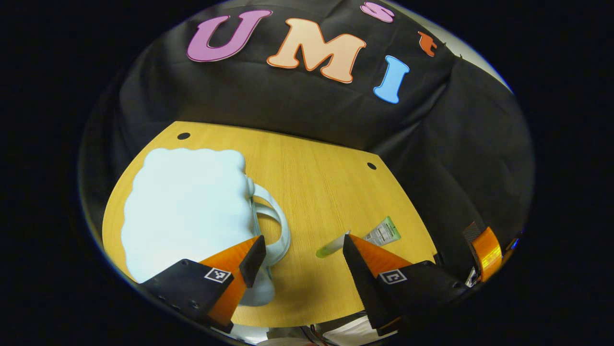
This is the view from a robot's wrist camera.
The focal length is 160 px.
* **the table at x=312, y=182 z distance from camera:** 19.0 inches
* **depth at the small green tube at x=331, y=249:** 10.1 inches
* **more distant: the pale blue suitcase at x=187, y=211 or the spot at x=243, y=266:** the pale blue suitcase at x=187, y=211
